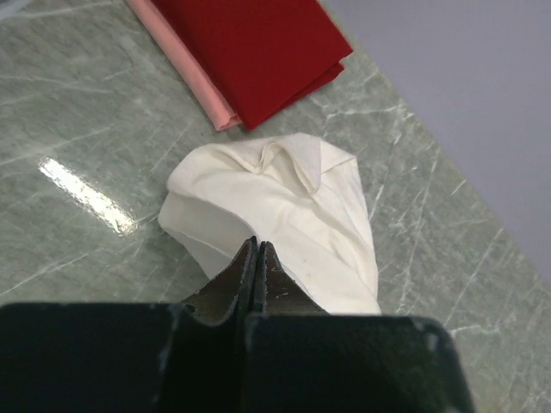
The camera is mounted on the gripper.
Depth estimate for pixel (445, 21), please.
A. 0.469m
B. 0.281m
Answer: A.
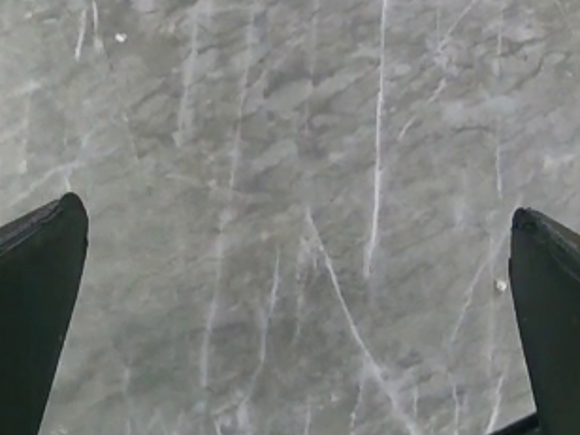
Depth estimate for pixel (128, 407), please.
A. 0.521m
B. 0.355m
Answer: B.
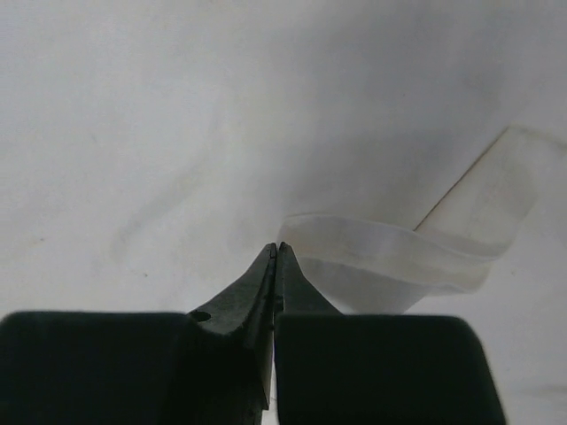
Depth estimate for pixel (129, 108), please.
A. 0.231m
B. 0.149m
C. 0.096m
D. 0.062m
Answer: B.
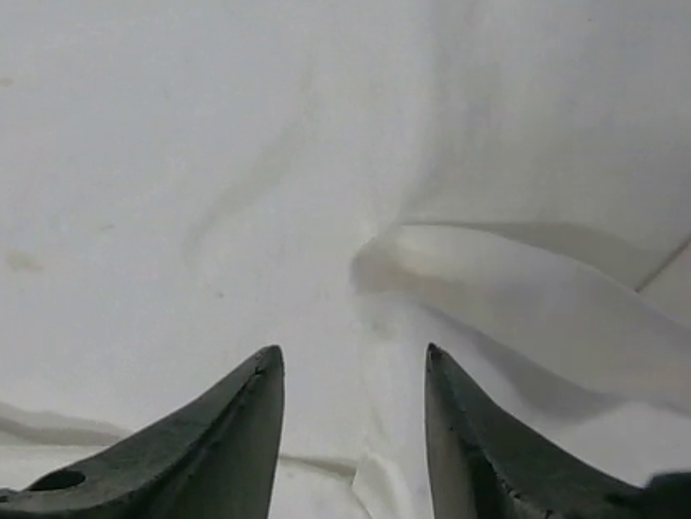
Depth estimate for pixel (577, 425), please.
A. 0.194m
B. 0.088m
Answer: A.
